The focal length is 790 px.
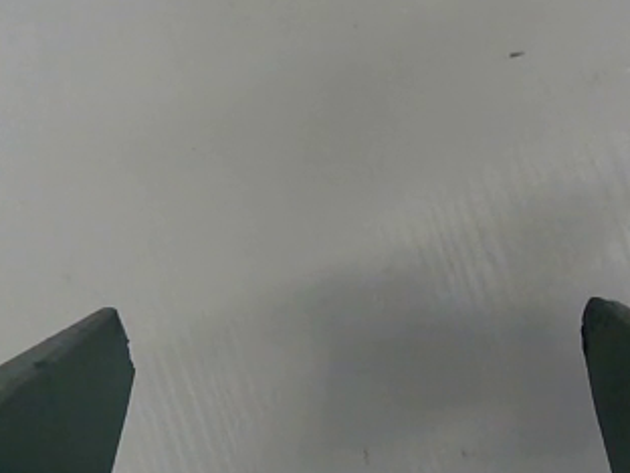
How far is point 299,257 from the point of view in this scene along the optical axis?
0.230 m

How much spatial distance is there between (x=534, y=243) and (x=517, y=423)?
0.049 meters

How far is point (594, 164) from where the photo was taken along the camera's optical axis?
0.680 ft

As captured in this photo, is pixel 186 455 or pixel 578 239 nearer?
pixel 578 239

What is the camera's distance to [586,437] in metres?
0.204

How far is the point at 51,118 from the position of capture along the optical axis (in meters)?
0.257

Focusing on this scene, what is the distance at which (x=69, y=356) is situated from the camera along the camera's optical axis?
0.122 meters

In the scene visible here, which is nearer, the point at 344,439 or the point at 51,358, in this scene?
the point at 51,358

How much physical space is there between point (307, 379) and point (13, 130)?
0.126 m

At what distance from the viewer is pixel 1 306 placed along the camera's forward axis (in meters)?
0.258

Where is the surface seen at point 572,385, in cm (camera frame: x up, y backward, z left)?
(-4.0, -20.6, -6.9)

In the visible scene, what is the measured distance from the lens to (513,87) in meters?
0.215

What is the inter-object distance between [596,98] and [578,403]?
82 mm

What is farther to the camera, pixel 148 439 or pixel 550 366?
pixel 148 439

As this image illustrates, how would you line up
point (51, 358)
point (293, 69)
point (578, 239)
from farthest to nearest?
point (293, 69) → point (578, 239) → point (51, 358)

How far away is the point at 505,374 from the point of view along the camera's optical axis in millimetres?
211

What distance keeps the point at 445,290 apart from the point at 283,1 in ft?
0.323

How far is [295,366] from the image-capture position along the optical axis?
0.228 meters

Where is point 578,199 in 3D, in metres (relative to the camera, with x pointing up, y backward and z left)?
(0.010, -0.208, -0.071)

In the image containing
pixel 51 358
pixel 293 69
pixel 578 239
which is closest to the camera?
pixel 51 358

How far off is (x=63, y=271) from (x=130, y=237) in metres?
0.025

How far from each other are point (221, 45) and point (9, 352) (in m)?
0.118

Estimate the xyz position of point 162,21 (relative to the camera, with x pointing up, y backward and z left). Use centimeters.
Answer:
(6.7, -24.8, 4.7)
